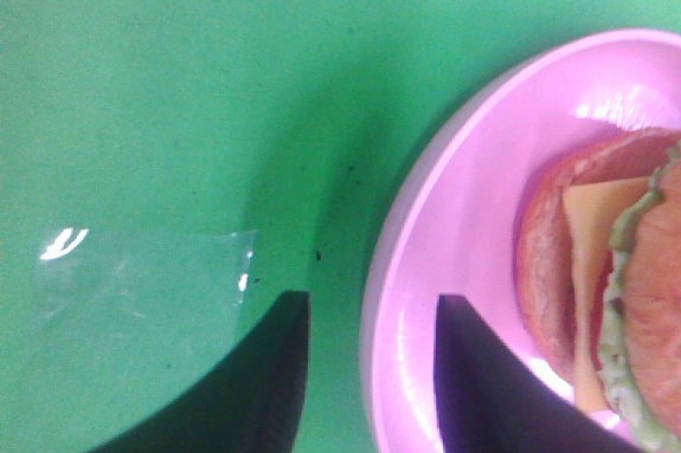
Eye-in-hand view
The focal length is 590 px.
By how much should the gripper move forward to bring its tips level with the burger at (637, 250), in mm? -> ~60 millimetres
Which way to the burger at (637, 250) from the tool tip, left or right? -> right
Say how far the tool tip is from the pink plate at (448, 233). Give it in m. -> ~0.099 metres
